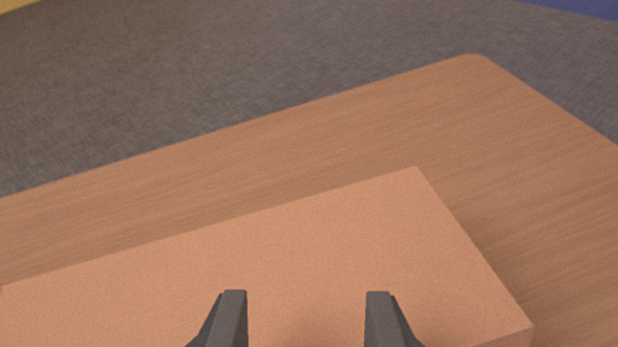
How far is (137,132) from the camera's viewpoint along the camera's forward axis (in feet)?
1.45

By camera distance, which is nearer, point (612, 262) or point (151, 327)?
point (151, 327)

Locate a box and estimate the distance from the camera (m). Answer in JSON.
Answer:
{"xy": [286, 285], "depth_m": 0.193}

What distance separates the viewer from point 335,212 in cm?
22.0

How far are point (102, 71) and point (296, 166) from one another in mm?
307

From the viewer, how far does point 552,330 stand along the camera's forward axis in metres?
0.24

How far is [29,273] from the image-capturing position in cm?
32.6

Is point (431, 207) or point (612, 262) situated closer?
point (431, 207)

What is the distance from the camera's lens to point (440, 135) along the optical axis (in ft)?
1.23

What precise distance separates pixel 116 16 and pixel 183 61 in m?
0.21

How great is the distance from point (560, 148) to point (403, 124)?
0.370 ft

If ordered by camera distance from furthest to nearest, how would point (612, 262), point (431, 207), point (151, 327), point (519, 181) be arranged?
point (519, 181)
point (612, 262)
point (431, 207)
point (151, 327)

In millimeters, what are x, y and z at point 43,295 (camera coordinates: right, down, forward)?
(-112, 51, 207)

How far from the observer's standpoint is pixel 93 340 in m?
0.19

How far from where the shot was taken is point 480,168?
0.34 meters

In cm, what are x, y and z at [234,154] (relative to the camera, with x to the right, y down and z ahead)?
(-5.9, -1.5, 39.4)

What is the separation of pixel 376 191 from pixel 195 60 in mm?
373

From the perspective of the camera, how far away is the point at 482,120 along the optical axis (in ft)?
1.25
